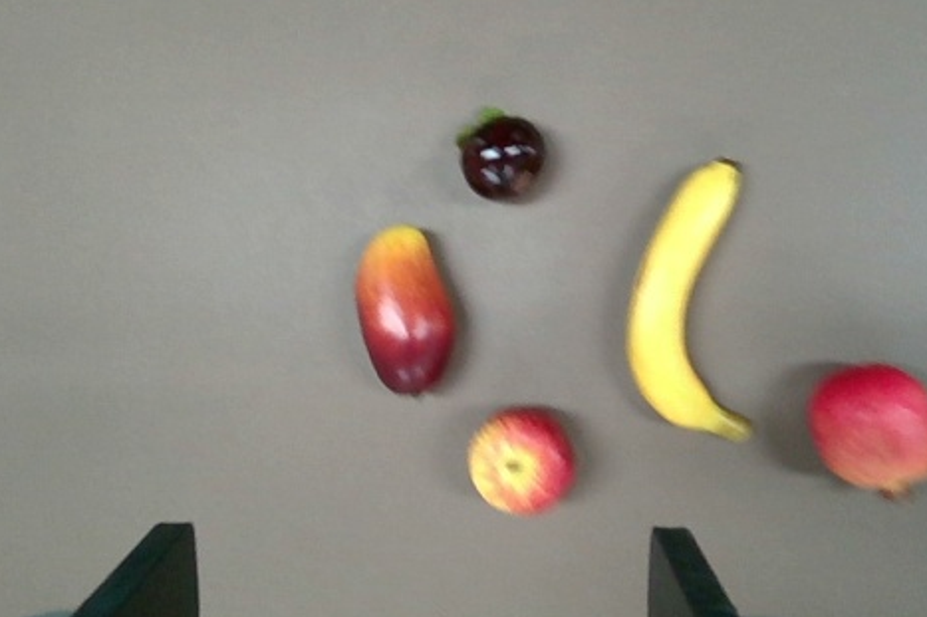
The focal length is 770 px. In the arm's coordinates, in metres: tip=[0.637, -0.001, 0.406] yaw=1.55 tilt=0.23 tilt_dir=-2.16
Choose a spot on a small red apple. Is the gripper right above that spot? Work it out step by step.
Small red apple: at (519, 451)
Going straight down, the gripper lands at: (566, 379)
Error right in the image ≈ -0.027 m
Error up in the image ≈ -0.042 m
Image right, in the arm's axes = (cos(yaw), sin(yaw)) = (cos(1.55), sin(1.55)) = (0.021, 1.000)
Image up, in the arm's axes = (-sin(yaw), cos(yaw)) = (-1.000, 0.021)
Move = error right × image right + error up × image up = -0.027 × (0.021, 1.000) + (-0.042) × (-1.000, 0.021) = (0.041, -0.028) m
New position = tip + move = (0.637, -0.001) + (0.041, -0.028) = (0.678, -0.029) m
Length of the move = √(0.041² + (-0.028)²) = 0.050 m
Lined up (within 0.02 m)? 0.050 ≥ 0.02, so no
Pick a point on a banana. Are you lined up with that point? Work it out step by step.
Banana: at (665, 375)
Going straight down, the gripper lands at: (566, 379)
Error right in the image ≈ 0.069 m
Error up in the image ≈ 0.006 m
Image right, in the arm's axes = (cos(yaw), sin(yaw)) = (cos(1.55), sin(1.55)) = (0.021, 1.000)
Image up, in the arm's axes = (-sin(yaw), cos(yaw)) = (-1.000, 0.021)
Move = error right × image right + error up × image up = 0.069 × (0.021, 1.000) + 0.006 × (-1.000, 0.021) = (-0.005, 0.069) m
New position = tip + move = (0.637, -0.001) + (-0.005, 0.069) = (0.632, 0.068) m
Length of the move = √((-0.005)² + 0.069²) = 0.069 m
Lined up (within 0.02 m)? 0.069 ≥ 0.02, so no
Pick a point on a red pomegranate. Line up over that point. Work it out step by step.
Red pomegranate: at (876, 425)
Going straight down, the gripper lands at: (566, 379)
Error right in the image ≈ 0.190 m
Error up in the image ≈ -0.021 m
Image right, in the arm's axes = (cos(yaw), sin(yaw)) = (cos(1.55), sin(1.55)) = (0.021, 1.000)
Image up, in the arm's axes = (-sin(yaw), cos(yaw)) = (-1.000, 0.021)
Move = error right × image right + error up × image up = 0.190 × (0.021, 1.000) + (-0.021) × (-1.000, 0.021) = (0.025, 0.190) m
New position = tip + move = (0.637, -0.001) + (0.025, 0.190) = (0.662, 0.189) m
Length of the move = √(0.025² + 0.190²) = 0.192 m
Lined up already (within 0.02 m)? 0.192 ≥ 0.02, so no
